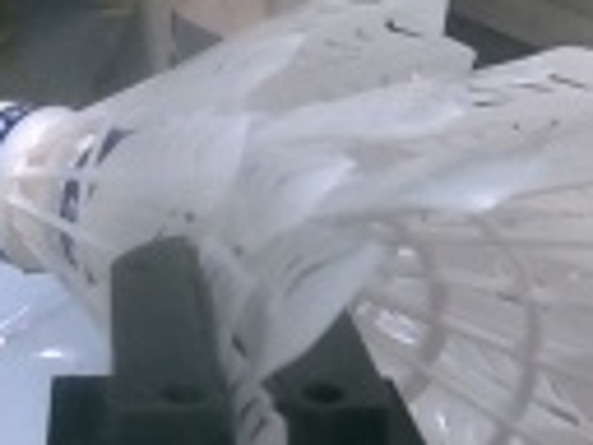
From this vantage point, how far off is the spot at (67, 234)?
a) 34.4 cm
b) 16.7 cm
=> b) 16.7 cm
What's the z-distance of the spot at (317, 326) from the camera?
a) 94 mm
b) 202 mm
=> a) 94 mm
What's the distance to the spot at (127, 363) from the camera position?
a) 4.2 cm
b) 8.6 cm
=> b) 8.6 cm
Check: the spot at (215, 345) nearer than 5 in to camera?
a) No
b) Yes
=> b) Yes
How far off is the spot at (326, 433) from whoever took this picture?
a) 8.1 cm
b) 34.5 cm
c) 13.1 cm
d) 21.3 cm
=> a) 8.1 cm
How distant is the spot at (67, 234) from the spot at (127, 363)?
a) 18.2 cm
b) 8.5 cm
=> b) 8.5 cm
